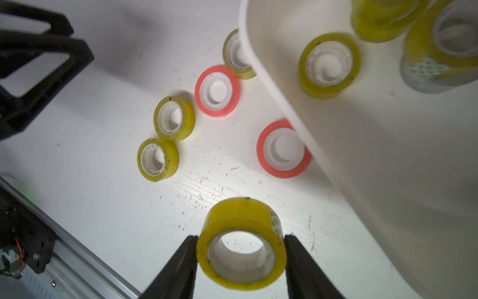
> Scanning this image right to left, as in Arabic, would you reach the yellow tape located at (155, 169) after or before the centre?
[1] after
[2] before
[1]
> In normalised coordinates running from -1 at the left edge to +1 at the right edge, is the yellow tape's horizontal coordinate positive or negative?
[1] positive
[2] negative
[2]
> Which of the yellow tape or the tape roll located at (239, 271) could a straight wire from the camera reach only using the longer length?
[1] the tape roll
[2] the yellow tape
[2]
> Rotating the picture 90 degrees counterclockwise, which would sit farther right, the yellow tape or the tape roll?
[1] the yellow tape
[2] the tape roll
[2]
